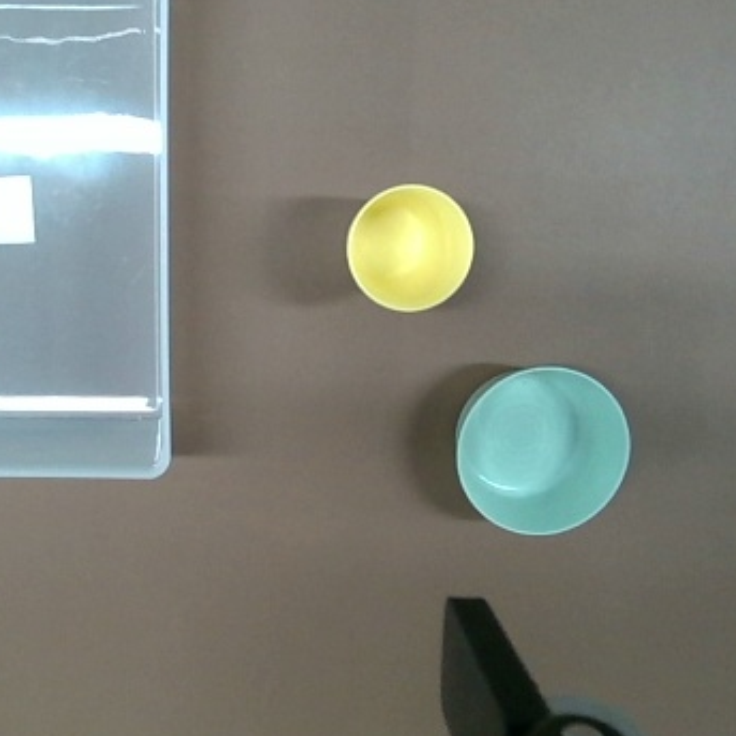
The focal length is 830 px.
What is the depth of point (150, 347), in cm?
59.1
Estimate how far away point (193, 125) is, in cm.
56.8
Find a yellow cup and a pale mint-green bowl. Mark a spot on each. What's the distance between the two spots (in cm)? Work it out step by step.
Yellow cup: pixel (409, 240), depth ≈ 57.7 cm
Pale mint-green bowl: pixel (542, 437), depth ≈ 60.7 cm
Difference in the image plane ≈ 17.5 cm
Depth difference = 60.7 - 57.7 = 3.0 cm
Distance = √(difference in the image plane² + depth difference²) = √(17.5² + 3.0²) = 17.8 cm
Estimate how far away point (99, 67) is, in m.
0.560
